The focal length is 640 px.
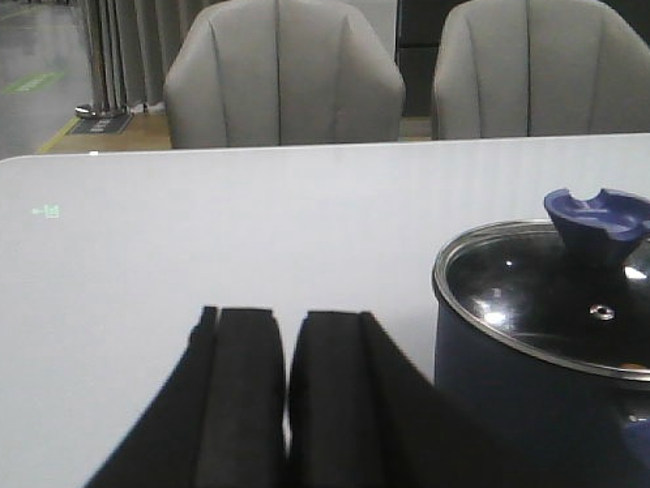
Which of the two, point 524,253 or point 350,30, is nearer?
point 524,253

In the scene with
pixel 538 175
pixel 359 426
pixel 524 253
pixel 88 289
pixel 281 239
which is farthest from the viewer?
pixel 538 175

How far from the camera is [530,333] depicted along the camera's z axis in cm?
32.8

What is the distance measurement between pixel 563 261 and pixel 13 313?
0.409 m

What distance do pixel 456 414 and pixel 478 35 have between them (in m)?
1.274

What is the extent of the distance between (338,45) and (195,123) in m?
0.324

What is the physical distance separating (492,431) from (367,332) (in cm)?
27.4

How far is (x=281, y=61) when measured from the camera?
127.5 centimetres

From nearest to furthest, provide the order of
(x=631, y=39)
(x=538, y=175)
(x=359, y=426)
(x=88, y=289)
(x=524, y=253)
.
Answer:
(x=359, y=426), (x=524, y=253), (x=88, y=289), (x=538, y=175), (x=631, y=39)

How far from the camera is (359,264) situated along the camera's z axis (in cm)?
58.3

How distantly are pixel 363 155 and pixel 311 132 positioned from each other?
1.489 feet

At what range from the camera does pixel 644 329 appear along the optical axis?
0.324 m

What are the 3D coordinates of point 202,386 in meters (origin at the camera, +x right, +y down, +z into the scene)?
(-0.017, 0.020, 0.089)

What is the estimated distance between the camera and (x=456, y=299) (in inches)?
14.30

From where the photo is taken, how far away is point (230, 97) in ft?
4.085

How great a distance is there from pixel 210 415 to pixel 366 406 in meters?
0.022

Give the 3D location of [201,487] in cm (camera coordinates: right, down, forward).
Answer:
(-1.4, 2.7, 7.4)

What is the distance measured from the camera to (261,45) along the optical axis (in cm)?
125.5

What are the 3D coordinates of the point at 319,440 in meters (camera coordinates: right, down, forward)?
(-0.001, 0.026, 0.087)

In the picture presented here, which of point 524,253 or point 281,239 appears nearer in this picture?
point 524,253

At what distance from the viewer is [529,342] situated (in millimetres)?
323

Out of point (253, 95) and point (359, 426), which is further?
point (253, 95)

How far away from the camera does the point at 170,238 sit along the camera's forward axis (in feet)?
2.067
